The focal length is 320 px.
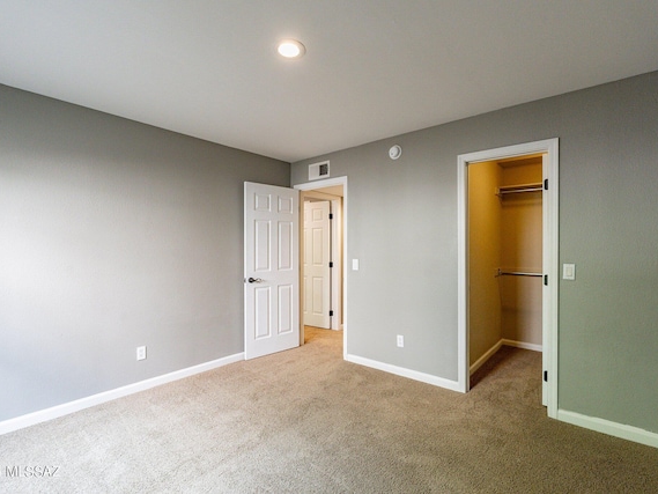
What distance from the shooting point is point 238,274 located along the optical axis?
380 cm

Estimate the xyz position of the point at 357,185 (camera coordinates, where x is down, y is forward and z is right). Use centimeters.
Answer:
(-70, 368, 33)

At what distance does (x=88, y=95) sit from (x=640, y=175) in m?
3.95

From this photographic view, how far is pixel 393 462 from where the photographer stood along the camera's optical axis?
197cm

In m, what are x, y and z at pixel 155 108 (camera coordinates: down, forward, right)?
(-1.15, 2.69, -1.44)

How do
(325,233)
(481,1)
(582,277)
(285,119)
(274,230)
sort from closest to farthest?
1. (481,1)
2. (582,277)
3. (285,119)
4. (274,230)
5. (325,233)

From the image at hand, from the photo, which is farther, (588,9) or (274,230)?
(274,230)

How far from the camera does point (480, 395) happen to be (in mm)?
2859

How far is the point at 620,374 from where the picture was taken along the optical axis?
2.20m

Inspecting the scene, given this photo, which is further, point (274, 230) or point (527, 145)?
point (274, 230)

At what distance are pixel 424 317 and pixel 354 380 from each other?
937mm

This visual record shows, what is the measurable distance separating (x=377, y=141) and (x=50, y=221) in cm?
302

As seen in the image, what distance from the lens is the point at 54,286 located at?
99.5 inches

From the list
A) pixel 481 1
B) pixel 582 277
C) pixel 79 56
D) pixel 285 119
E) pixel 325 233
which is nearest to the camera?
pixel 481 1

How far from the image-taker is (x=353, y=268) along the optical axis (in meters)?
3.74

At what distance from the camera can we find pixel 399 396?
2864mm

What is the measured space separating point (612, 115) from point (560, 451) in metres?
2.26

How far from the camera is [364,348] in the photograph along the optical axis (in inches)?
144

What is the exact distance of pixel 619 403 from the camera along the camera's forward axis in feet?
7.25

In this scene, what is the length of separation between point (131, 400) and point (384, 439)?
2.17 meters

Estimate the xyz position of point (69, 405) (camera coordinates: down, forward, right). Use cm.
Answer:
(127, 259, -207)

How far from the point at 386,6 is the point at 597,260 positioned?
216 centimetres

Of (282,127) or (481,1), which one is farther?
(282,127)
